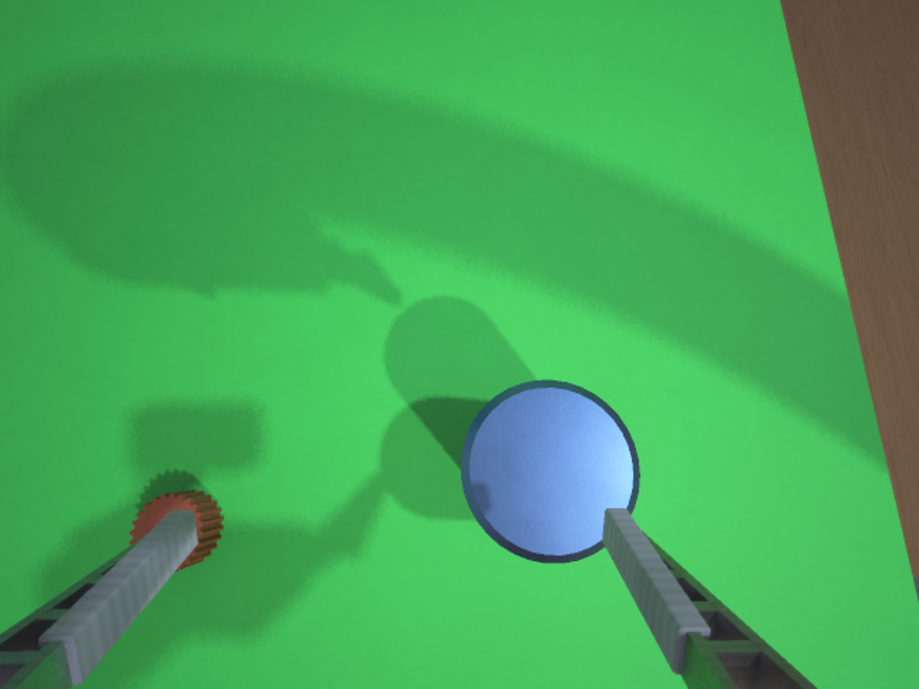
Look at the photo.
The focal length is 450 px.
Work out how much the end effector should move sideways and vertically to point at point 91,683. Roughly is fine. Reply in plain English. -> 0.21 m left and 0.19 m down should do it.
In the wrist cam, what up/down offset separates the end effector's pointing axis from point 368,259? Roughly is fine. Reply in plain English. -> Nudge it 0.06 m up.
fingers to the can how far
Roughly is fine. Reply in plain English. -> I'd put it at 0.08 m.
